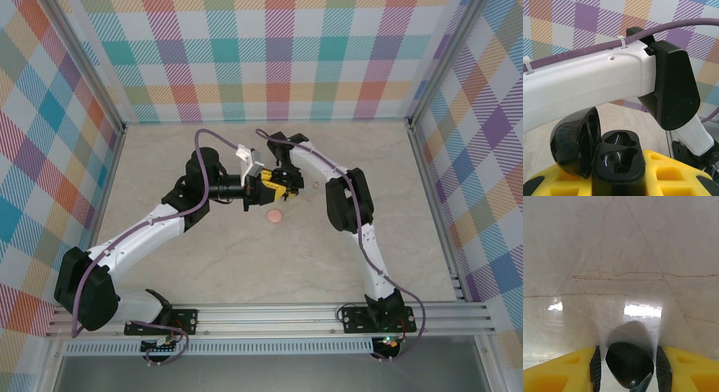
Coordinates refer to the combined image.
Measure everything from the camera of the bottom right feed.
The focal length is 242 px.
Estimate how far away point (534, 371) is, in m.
0.070
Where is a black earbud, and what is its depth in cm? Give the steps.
Location: (628, 362)
Edge pixels: (616, 379), (651, 358)
Size in pixels = sqrt((651 - 616)^2 + (379 - 358)^2) = 41 px
Real size ≈ 1.5 cm
Distance = focal length * real size / size in pixels = 242 * 1.5 / 41 = 8.9 cm
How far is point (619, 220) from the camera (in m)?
0.069
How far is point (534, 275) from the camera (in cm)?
8.0
